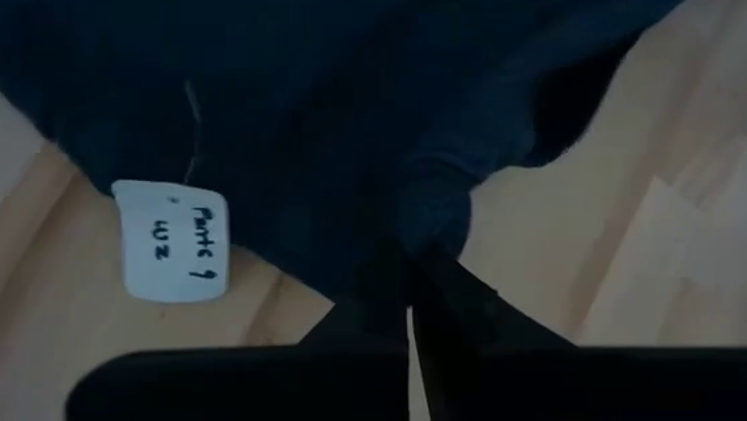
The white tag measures 3 cm across.
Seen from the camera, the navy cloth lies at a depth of 17 cm.
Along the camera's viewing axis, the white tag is 14 cm out.
